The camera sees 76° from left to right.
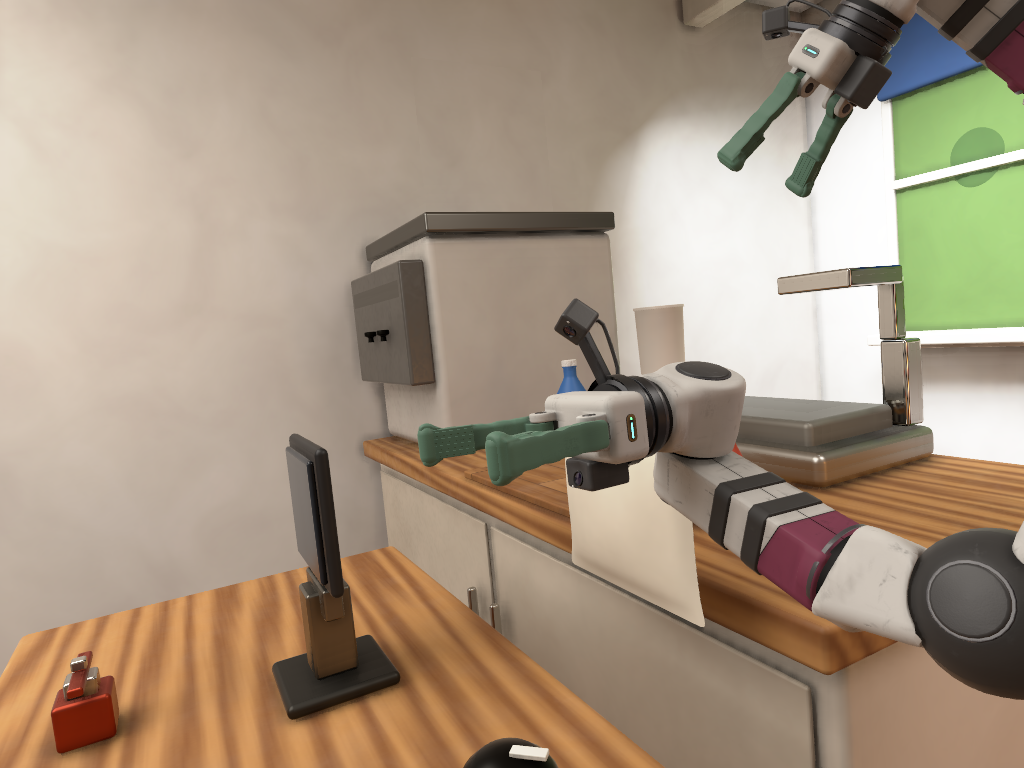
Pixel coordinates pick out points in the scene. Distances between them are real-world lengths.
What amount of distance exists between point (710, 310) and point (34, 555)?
2.895 meters

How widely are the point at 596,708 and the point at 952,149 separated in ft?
9.603

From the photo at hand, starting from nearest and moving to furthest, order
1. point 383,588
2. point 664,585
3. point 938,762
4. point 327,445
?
point 664,585 < point 938,762 < point 383,588 < point 327,445

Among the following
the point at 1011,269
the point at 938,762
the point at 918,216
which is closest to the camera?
the point at 938,762

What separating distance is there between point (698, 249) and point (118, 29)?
8.155 feet

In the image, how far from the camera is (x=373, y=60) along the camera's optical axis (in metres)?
2.447

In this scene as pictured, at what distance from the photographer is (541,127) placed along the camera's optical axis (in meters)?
2.789

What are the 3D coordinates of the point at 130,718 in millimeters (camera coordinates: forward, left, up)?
(816, 474, -416)

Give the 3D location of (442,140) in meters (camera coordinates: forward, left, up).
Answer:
(2.583, 0.274, 0.958)

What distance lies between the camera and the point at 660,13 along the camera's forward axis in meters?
3.066

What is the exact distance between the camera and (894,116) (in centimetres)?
309.3

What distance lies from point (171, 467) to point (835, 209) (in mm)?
3336

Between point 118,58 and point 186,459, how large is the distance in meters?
1.294

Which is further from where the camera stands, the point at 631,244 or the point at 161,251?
the point at 631,244

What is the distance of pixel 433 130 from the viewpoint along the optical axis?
8.414ft

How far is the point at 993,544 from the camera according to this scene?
341 millimetres

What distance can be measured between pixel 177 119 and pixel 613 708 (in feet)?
7.101

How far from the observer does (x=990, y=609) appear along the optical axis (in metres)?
0.323

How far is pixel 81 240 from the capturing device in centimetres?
204.0

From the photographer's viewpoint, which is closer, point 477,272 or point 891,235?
point 477,272

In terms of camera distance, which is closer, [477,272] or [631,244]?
[477,272]

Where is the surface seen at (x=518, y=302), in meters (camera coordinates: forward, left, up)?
(2.061, -0.020, 0.256)

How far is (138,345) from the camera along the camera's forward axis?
2120 mm
